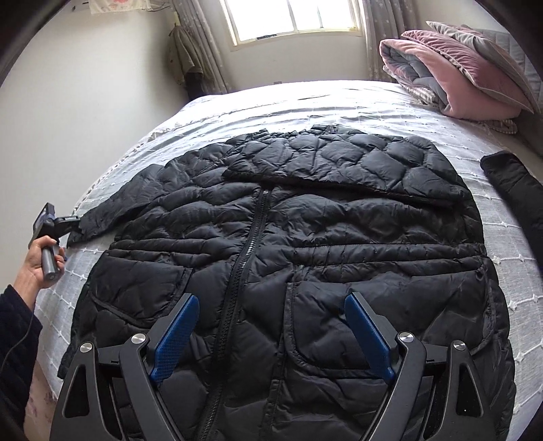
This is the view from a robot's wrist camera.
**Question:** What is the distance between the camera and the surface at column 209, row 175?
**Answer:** 36.6 cm

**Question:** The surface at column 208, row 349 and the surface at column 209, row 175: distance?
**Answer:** 30.5 cm

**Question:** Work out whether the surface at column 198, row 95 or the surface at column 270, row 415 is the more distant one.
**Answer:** the surface at column 198, row 95

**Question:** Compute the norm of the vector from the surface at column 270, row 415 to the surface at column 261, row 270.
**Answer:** 13.2 cm

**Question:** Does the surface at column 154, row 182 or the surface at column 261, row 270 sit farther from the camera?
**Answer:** the surface at column 154, row 182

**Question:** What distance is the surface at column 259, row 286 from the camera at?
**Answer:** 18.4 cm

